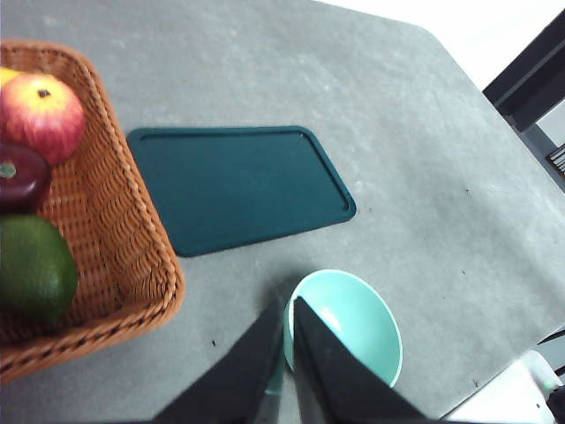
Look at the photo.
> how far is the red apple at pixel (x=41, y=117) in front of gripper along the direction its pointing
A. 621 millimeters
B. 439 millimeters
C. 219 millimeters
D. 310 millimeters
C
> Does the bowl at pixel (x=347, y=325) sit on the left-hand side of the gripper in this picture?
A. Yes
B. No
B
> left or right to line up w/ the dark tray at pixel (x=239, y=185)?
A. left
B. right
A
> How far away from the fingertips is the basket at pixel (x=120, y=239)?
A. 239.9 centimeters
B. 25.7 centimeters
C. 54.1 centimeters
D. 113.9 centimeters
B
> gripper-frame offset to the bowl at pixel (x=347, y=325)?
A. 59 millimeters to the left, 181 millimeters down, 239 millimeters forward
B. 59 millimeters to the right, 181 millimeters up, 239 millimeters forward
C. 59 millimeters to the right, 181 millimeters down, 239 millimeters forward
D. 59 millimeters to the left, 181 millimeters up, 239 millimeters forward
C
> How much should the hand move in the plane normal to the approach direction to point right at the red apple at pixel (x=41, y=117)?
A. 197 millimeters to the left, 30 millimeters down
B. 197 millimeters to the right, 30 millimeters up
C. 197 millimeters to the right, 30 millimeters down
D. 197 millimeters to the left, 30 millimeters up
D
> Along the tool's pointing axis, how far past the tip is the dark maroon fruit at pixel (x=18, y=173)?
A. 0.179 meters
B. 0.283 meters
A
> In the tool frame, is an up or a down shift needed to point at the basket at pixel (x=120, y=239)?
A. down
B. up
A
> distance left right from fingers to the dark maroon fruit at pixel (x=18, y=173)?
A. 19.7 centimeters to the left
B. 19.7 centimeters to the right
A
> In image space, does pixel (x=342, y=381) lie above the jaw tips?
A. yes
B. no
B
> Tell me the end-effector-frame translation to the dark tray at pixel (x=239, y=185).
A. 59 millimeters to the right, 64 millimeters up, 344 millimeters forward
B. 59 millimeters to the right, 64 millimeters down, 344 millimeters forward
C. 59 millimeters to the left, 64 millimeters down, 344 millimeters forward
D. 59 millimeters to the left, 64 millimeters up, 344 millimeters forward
C
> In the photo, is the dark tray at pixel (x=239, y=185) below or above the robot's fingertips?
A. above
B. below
A
